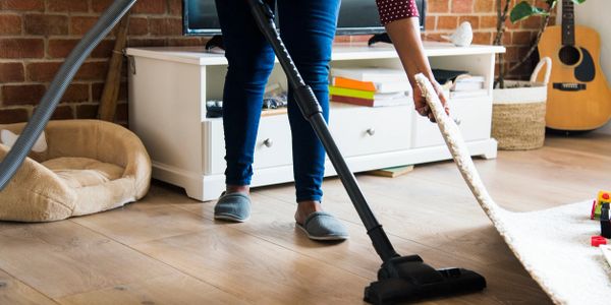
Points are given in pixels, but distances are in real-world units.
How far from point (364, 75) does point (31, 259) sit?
1.39m

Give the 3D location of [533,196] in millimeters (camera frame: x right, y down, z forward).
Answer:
(689, 134, 2598)

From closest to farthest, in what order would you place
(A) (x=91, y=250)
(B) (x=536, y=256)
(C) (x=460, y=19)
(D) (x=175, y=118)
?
1. (B) (x=536, y=256)
2. (A) (x=91, y=250)
3. (D) (x=175, y=118)
4. (C) (x=460, y=19)

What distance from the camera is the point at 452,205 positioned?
2439 millimetres

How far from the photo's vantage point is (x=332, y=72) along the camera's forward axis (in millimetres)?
3035

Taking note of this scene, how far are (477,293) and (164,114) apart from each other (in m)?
1.28

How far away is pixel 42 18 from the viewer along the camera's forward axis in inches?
102

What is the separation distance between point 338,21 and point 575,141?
131 centimetres

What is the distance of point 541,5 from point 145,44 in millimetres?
2133

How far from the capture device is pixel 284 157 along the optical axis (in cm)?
264

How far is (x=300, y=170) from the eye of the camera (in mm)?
2039

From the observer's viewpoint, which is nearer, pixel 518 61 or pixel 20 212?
pixel 20 212

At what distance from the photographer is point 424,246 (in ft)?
6.57

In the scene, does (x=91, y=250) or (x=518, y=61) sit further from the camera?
(x=518, y=61)

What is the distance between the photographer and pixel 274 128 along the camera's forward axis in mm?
2609

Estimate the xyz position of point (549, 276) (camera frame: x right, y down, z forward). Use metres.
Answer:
(0.40, 0.20, 1.42)

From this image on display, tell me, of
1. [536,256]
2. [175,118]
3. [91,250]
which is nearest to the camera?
[536,256]

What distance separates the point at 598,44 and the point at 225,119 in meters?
2.35

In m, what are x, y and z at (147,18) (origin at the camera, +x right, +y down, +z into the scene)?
(-0.51, -0.43, 2.78)

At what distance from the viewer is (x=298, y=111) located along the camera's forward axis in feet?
6.50

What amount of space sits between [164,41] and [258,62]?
0.84 m

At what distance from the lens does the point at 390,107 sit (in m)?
2.93
